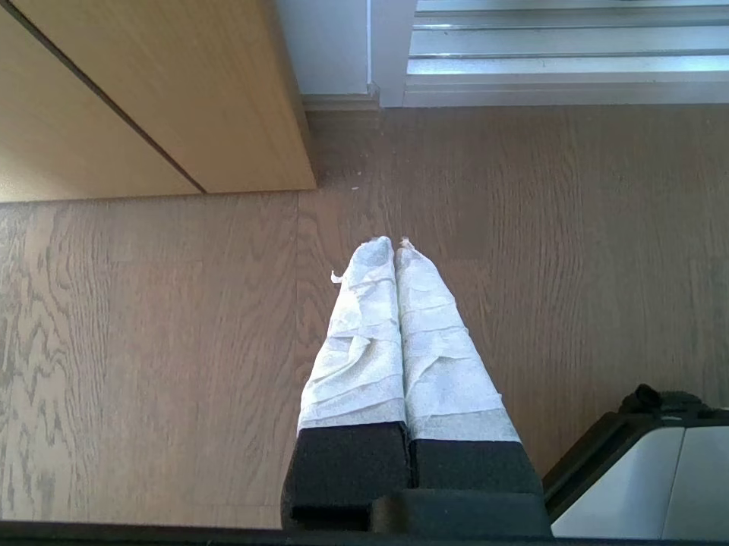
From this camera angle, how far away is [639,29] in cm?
64.3

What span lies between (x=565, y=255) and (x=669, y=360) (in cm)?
18.7

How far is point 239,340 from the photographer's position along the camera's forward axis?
643 millimetres

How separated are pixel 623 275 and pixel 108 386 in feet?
2.284

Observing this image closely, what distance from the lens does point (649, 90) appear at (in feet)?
2.207

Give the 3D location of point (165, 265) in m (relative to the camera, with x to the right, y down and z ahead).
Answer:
(-0.271, -0.011, 0.657)

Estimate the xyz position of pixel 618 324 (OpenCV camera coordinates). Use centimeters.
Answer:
(33.2, 6.8, 65.4)

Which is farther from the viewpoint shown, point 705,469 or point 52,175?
point 52,175

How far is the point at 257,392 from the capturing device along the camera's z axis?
2.075 ft

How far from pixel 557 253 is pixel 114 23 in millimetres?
568

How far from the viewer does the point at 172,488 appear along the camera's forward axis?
1.998ft

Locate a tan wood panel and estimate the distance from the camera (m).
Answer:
(143,83), 0.387 m

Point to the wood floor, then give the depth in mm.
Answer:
(83, 342), 637 mm

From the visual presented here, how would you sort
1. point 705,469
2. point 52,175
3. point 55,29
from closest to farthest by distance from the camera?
point 55,29
point 705,469
point 52,175

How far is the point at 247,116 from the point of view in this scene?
45.2cm

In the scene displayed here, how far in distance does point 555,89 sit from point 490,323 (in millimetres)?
325

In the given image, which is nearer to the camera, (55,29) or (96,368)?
(55,29)

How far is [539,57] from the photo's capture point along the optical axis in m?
0.641

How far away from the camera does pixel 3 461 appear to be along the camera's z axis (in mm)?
608
